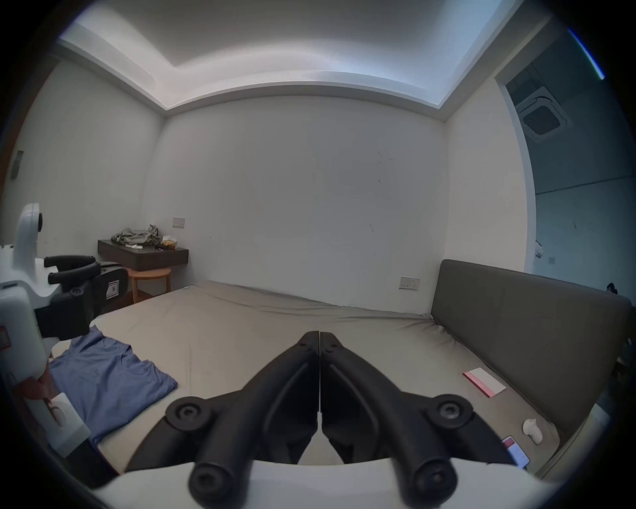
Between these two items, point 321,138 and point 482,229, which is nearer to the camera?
point 482,229

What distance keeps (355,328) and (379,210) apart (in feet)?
2.932

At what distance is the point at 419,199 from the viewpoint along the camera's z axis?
1.375m

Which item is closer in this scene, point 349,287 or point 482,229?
point 482,229

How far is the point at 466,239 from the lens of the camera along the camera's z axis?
1101 mm

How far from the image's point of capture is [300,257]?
1.465 metres

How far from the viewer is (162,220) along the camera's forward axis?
1.550 m

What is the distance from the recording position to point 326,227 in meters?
1.439

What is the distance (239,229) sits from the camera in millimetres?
1486

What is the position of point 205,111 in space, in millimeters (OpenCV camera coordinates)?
(-1243, -1587, 1437)

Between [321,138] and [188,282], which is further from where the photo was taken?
[188,282]

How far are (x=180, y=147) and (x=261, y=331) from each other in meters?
2.072

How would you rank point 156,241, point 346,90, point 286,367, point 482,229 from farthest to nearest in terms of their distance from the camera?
point 156,241 → point 346,90 → point 482,229 → point 286,367

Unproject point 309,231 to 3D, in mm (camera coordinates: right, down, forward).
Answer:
(-60, -180, 1448)

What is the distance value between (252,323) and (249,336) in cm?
13.7

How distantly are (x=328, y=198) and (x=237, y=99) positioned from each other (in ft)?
4.866

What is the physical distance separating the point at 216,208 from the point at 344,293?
1324 millimetres

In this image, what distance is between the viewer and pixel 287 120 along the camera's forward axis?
4.584 ft

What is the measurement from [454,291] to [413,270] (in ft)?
1.295

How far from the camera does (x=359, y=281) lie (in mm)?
1448

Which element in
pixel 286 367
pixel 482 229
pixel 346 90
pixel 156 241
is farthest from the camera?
pixel 156 241

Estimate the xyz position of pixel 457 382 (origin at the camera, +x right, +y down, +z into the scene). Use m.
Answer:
(0.598, 0.547, 0.534)

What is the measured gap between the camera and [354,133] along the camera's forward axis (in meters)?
1.374
